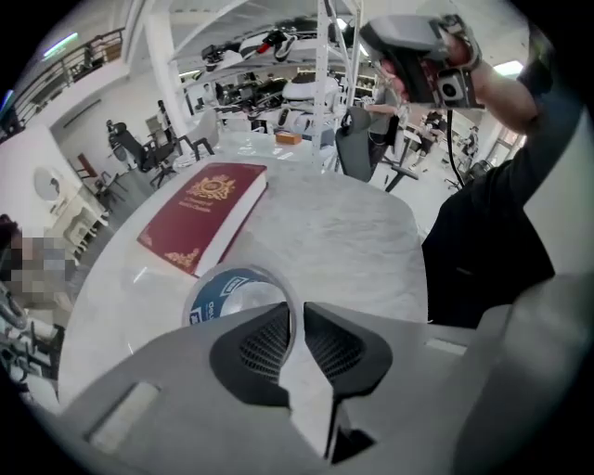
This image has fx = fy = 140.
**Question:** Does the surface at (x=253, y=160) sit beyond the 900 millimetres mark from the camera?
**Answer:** Nope

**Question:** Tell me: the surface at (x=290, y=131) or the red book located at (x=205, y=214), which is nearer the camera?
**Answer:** The red book located at (x=205, y=214), it seems.

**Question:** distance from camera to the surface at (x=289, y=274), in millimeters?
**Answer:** It's roughly 192 millimetres from the lens.

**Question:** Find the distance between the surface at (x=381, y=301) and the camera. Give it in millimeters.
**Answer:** Roughly 167 millimetres from the viewpoint.

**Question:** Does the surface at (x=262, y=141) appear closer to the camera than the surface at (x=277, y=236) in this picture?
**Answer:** Nope

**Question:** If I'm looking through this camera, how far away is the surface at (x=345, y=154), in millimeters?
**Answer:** Its depth is about 770 millimetres.

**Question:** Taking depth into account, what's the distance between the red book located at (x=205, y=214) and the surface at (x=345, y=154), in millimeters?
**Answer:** Close to 863 millimetres.

